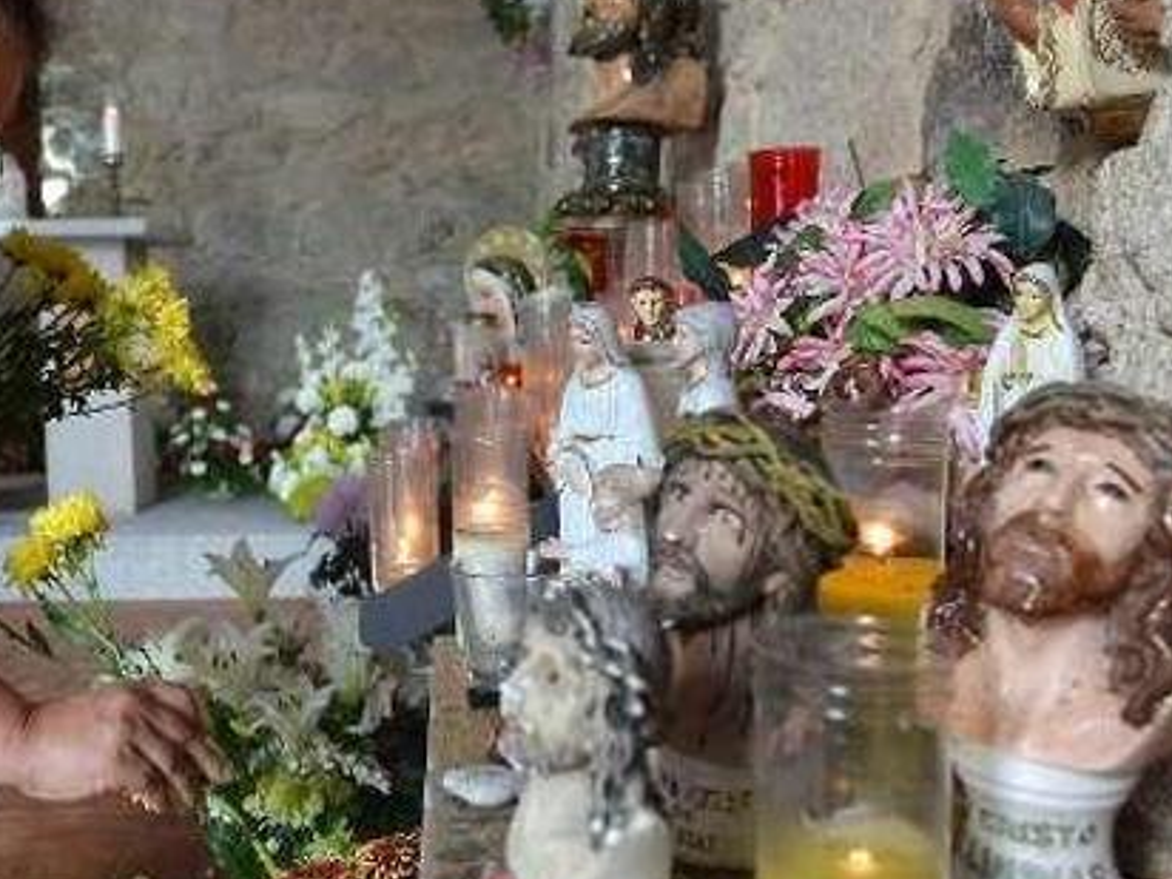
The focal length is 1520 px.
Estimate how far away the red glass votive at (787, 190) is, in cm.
175.0
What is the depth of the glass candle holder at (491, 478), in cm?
140.3
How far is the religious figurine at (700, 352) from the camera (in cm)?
114.0
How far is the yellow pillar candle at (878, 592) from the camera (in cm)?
91.7
